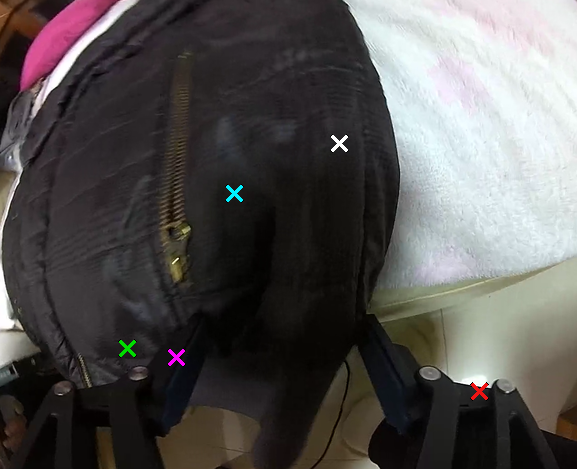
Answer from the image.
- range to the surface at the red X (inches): 2.5
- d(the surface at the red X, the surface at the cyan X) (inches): 4.8
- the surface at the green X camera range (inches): 5.1
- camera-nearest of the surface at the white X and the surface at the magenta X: surface at the magenta X
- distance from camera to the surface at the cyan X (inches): 4.6
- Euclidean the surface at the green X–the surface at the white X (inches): 6.0
